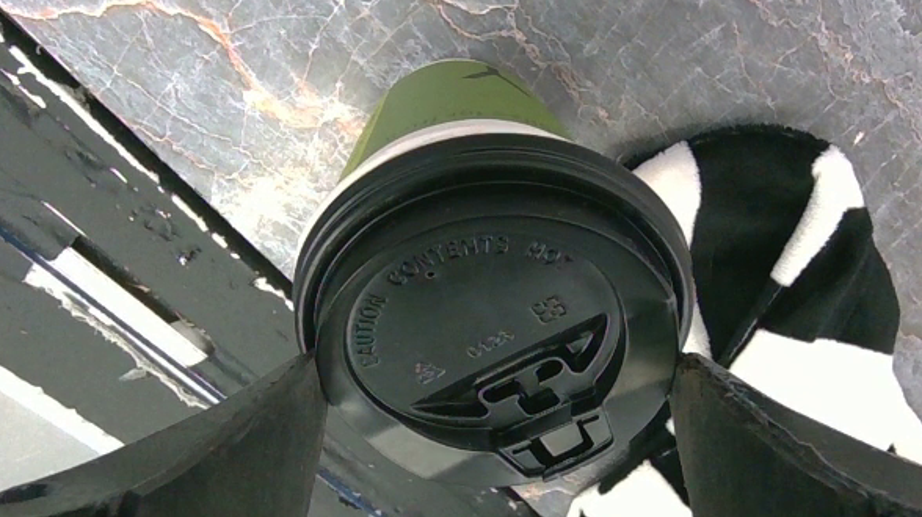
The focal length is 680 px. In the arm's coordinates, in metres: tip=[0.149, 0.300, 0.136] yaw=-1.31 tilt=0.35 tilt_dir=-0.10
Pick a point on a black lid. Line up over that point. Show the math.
Black lid: at (496, 287)
Going straight down, the gripper lands at: (497, 366)
Error right in the image ≈ 0.000 m
Error up in the image ≈ 0.021 m
Image right, in the arm's axes = (cos(yaw), sin(yaw)) = (cos(-1.31), sin(-1.31)) = (0.258, -0.966)
Image up, in the arm's axes = (-sin(yaw), cos(yaw)) = (0.966, 0.258)
Move = error right * image right + error up * image up = 0.000 * (0.258, -0.966) + 0.021 * (0.966, 0.258) = (0.020, 0.005) m
New position = tip + move = (0.149, 0.300) + (0.020, 0.005) = (0.169, 0.305) m
Distance to move = sqrt(0.020^2 + 0.005^2) = 0.021 m
Already lined up (within 0.02 m)? 0.021 >= 0.02, so no
